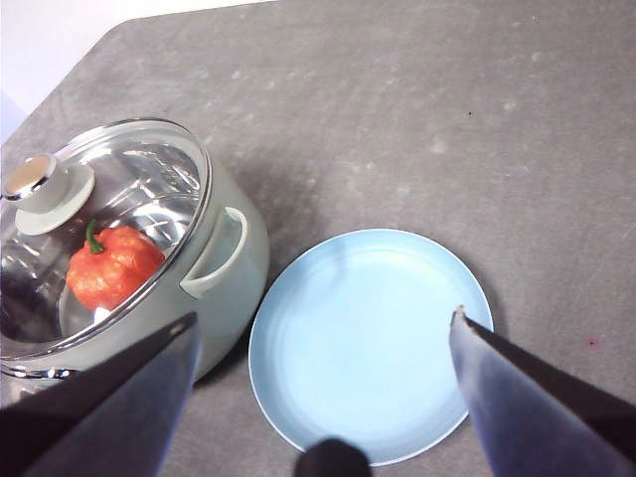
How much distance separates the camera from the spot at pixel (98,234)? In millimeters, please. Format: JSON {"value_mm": 411}
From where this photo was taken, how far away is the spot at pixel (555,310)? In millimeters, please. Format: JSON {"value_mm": 347}
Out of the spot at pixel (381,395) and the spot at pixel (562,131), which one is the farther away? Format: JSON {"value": "spot at pixel (562,131)"}
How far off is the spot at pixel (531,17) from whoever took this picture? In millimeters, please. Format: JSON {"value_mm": 550}
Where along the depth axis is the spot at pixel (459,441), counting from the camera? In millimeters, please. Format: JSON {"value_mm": 318}
